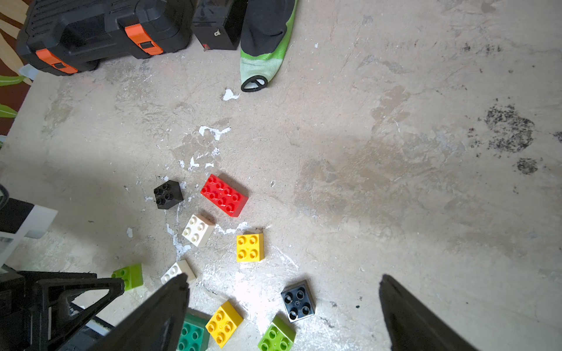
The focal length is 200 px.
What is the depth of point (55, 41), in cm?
37.9
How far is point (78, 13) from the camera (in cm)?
37.2
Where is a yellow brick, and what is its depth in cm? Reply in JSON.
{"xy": [227, 319], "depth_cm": 24.8}
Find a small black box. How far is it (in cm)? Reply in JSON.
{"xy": [217, 22], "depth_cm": 32.0}
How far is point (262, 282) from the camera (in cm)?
26.6
